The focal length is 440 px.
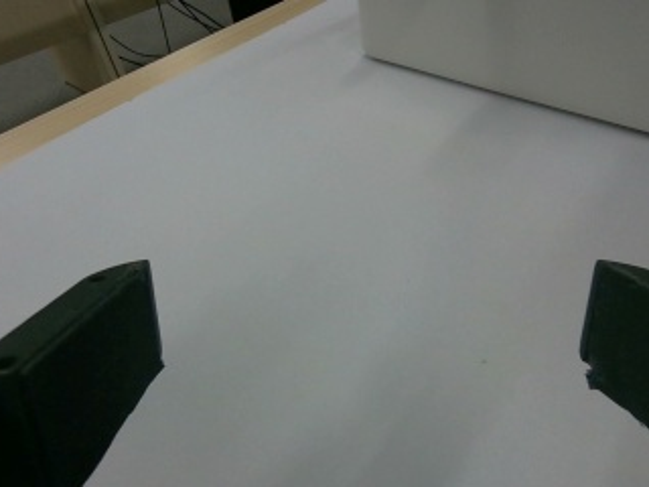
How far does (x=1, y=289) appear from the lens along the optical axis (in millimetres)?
244

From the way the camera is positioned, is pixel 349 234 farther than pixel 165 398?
Yes

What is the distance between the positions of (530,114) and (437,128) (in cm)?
7.4

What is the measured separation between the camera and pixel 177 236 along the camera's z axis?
0.265m

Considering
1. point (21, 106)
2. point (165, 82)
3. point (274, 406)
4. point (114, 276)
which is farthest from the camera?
point (21, 106)

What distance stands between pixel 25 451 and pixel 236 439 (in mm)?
129

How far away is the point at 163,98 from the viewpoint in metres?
0.388

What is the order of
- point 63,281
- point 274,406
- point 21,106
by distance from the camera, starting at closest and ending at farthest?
1. point 274,406
2. point 63,281
3. point 21,106

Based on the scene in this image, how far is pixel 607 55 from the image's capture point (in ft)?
0.910

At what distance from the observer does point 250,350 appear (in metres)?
0.208

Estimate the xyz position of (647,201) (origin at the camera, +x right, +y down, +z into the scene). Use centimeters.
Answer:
(19.4, -2.5, 25.8)

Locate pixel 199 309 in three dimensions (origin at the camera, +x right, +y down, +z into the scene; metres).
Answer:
(-0.064, 0.034, 0.227)

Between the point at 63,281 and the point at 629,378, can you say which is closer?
the point at 629,378

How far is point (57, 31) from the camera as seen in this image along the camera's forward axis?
4.717 ft

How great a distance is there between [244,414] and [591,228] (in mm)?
212

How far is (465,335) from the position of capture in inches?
8.09

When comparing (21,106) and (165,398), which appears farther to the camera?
(21,106)

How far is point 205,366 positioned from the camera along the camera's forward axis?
8.02 inches

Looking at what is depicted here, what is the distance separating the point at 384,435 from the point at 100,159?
0.281 metres

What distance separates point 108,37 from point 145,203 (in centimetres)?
154.6

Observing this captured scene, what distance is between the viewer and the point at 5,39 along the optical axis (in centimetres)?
134.6

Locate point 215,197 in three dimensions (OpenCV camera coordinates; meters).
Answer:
(-0.070, -0.030, 0.288)

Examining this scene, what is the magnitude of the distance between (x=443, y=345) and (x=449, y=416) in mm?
33
